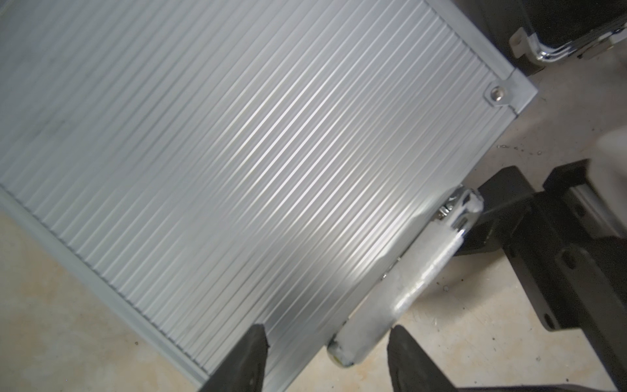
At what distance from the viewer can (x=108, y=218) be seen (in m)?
0.096

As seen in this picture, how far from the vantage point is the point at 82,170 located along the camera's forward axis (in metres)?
0.096

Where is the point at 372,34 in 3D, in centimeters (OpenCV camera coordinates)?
(2.2, -7.1, 9.6)

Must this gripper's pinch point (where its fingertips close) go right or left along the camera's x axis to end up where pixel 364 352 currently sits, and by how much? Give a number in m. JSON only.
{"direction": "right", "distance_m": 0.018}

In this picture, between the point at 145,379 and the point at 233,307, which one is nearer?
the point at 233,307

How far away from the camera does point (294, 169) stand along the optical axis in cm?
9.7

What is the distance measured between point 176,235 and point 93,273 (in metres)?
0.039

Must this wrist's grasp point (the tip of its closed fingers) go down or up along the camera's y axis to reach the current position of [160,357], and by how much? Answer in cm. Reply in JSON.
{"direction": "down", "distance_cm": 5.3}

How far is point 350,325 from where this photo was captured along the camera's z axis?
96mm

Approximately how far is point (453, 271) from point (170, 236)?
18.1 cm

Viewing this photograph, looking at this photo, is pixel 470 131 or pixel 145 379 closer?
pixel 470 131

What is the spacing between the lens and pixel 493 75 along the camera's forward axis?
0.097m

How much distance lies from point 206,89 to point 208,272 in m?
0.075

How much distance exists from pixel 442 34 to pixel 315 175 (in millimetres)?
80

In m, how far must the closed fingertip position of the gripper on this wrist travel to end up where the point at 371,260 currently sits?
0.036

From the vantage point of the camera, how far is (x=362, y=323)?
94 mm

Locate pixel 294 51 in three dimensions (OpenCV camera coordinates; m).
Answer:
(-0.012, -0.064, 0.096)

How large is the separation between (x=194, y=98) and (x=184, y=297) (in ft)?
0.269

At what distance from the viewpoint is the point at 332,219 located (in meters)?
0.097

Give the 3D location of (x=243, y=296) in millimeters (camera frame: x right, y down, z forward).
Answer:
(-35, 37, 98)

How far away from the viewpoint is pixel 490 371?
0.544ft

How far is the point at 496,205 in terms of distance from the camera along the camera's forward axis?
0.340 ft

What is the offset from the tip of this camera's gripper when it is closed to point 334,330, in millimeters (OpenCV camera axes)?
(6, 1, 3)

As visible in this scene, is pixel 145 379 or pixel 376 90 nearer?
pixel 376 90

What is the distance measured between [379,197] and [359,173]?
0.043 feet
